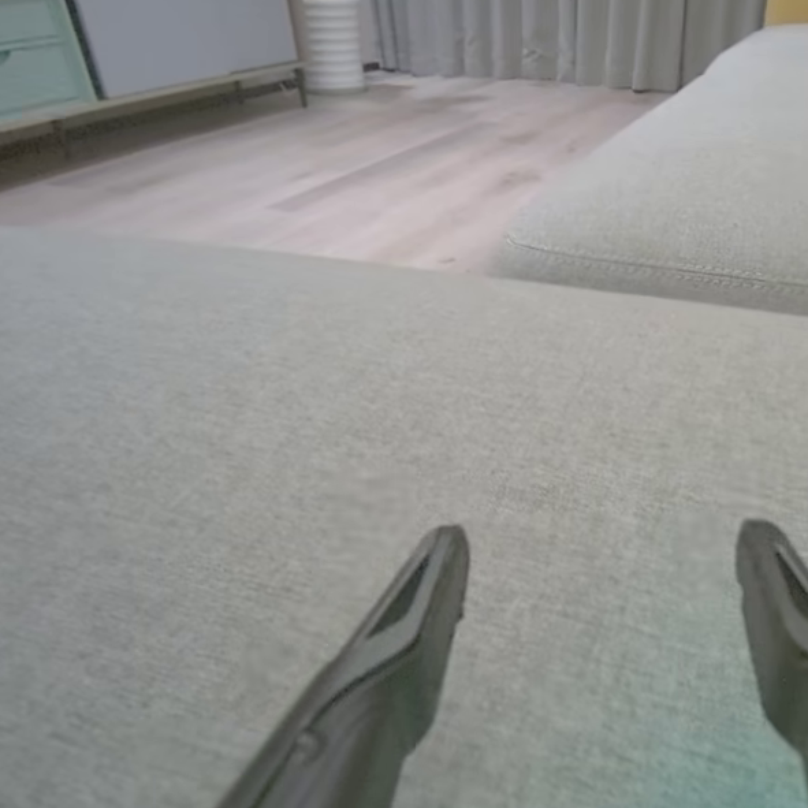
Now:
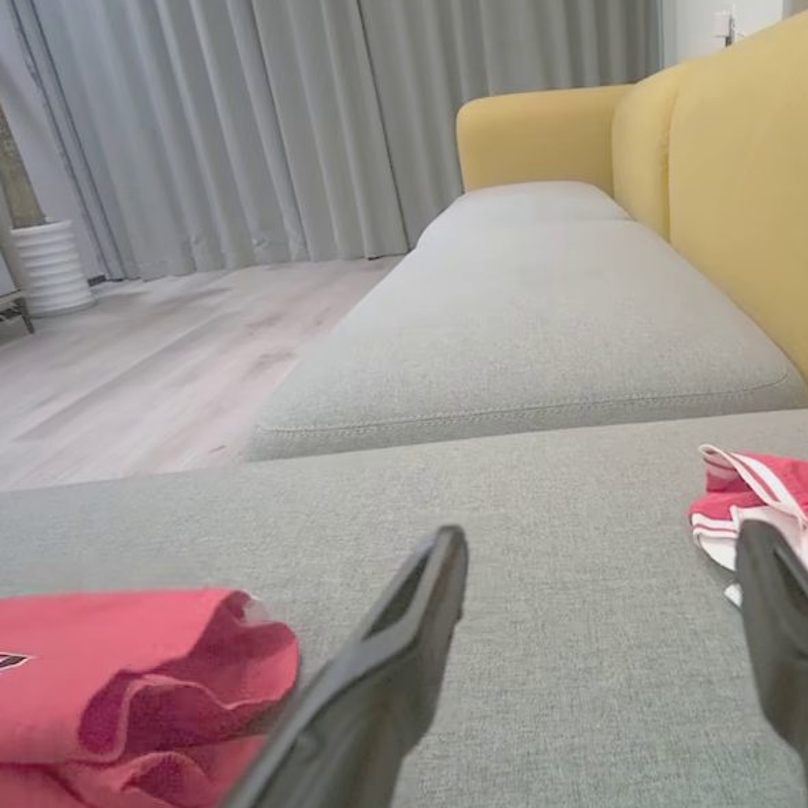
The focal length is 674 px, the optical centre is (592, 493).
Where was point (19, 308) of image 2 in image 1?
[298, 80]
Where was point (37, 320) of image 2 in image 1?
[311, 96]
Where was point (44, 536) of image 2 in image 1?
[222, 310]
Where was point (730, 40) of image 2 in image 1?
out of view
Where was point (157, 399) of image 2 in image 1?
[401, 196]
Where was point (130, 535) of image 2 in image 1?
[327, 338]
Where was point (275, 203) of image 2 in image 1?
[555, 11]
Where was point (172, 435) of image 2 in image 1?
[408, 236]
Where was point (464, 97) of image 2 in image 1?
out of view
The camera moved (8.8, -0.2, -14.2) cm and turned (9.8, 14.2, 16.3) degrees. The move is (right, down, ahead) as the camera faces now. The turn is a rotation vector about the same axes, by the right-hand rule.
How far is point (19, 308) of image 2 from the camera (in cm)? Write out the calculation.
In image 1: (298, 80)
Lens distortion: too large to triangulate
Depth ≈ 257.0 cm
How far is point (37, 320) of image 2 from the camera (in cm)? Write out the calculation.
In image 1: (311, 96)
Lens distortion: too large to triangulate
Depth ≈ 279.1 cm
